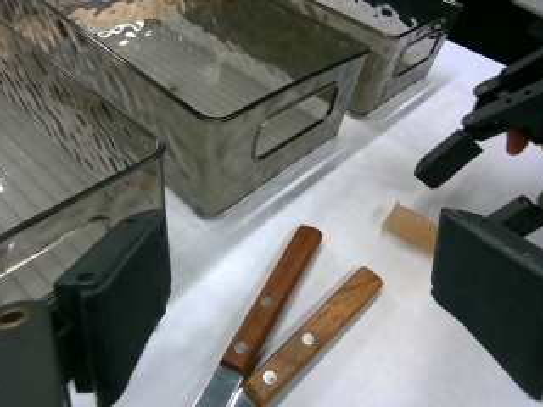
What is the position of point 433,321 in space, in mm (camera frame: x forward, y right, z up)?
(207, 92, -67)

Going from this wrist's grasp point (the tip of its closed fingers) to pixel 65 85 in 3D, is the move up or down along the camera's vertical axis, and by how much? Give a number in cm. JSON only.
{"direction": "up", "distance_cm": 7.0}

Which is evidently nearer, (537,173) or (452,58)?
(537,173)

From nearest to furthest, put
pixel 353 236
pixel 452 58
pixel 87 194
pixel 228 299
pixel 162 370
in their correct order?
pixel 87 194 → pixel 162 370 → pixel 228 299 → pixel 353 236 → pixel 452 58

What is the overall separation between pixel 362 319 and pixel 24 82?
0.254 m

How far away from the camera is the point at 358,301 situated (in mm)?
197

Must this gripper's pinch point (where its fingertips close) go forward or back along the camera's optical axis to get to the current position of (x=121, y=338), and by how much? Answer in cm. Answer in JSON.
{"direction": "back", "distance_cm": 4.2}

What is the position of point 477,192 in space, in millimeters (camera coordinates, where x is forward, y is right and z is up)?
(292, 164, 9)

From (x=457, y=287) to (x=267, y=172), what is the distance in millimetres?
173

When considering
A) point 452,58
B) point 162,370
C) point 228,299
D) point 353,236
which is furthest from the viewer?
point 452,58

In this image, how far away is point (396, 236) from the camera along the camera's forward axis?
246mm

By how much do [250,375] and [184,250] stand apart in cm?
8.0

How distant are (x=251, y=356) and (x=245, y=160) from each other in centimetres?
10.8

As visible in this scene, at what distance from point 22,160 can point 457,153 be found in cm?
28.3

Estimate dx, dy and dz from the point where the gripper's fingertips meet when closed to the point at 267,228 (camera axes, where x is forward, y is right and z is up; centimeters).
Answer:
(12.2, -1.2, -0.8)

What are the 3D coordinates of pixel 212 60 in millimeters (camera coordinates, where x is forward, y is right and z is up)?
(366, -58, 143)

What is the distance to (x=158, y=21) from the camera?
1.320 ft

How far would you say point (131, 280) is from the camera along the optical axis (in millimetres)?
75

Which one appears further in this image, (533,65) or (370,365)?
(533,65)

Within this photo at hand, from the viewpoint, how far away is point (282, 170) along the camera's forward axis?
26.6cm

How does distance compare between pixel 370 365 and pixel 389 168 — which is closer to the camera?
pixel 370 365

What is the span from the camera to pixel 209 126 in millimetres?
178

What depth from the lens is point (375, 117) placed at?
0.342 m

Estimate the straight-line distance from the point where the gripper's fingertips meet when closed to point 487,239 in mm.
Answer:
51

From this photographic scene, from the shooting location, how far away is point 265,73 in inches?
13.31

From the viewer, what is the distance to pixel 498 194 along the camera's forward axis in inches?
11.59

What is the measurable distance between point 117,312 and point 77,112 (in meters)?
0.170
